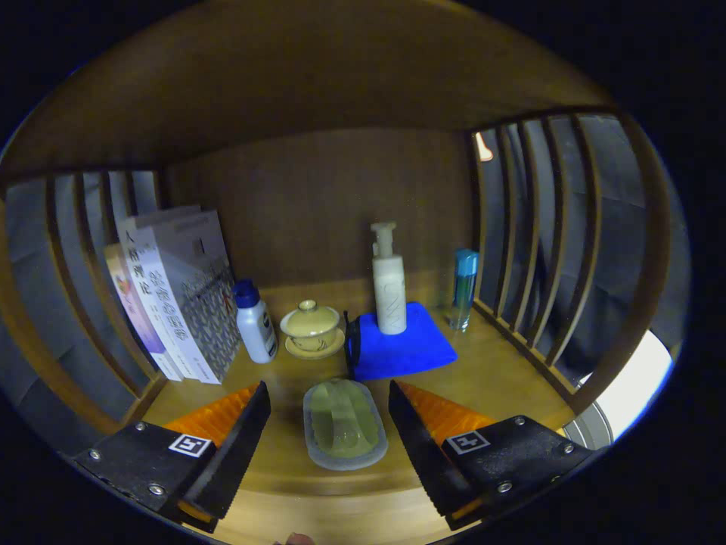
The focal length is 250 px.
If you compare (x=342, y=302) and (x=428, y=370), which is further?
(x=342, y=302)

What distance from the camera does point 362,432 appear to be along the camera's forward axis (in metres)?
0.16

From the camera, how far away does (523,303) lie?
29.0 cm

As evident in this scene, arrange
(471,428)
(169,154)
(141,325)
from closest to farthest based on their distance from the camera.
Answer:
(471,428)
(141,325)
(169,154)

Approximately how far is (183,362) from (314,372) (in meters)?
0.18

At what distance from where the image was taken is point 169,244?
0.670 ft

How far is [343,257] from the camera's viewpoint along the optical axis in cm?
39.8

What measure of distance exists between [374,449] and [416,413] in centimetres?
10.0

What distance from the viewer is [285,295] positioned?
0.41 metres

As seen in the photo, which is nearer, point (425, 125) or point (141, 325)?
point (141, 325)

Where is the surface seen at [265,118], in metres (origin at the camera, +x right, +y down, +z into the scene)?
(-0.103, -0.209, 0.218)

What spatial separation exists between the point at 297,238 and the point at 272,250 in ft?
0.15

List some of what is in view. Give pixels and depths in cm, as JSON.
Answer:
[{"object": "folded blue cloth", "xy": [398, 350], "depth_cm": 30.8}, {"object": "white pump bottle", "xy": [389, 284], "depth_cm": 33.0}, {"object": "translucent soap dish", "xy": [344, 424], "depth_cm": 16.7}, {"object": "slim blue-capped bottle", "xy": [463, 289], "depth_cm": 34.3}, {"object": "saucer", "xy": [315, 355], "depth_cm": 31.4}, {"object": "wooden back panel", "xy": [319, 196], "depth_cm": 35.7}]

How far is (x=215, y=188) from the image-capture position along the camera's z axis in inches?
12.74

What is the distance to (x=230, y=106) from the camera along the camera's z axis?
15.7 centimetres

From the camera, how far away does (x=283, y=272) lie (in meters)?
0.39

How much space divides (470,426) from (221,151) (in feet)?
1.50

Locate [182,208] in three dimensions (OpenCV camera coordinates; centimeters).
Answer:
(-24.9, -10.9, 27.0)
